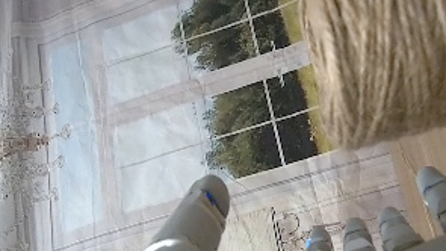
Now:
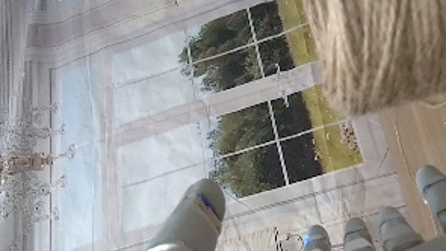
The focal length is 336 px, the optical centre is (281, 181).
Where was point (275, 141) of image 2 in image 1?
[271, 121]
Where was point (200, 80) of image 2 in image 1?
[194, 58]
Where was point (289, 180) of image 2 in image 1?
[285, 161]
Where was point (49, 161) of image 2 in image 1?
[44, 141]
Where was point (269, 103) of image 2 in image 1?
[265, 82]
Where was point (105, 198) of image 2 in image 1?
[103, 179]
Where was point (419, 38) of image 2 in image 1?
[410, 98]
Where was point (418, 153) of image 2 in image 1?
[411, 139]
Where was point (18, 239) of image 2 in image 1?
[20, 220]
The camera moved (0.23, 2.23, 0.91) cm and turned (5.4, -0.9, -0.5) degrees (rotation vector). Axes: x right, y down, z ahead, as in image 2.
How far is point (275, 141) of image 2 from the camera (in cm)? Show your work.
Match in image 1: (271, 121)
Lens distortion: small, but non-square pixels can throw off triangulation
Estimated depth ≈ 56.7 cm
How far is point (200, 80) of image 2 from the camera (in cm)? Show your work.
Match in image 1: (194, 58)
Lens distortion: small, but non-square pixels can throw off triangulation
Estimated depth ≈ 62.4 cm
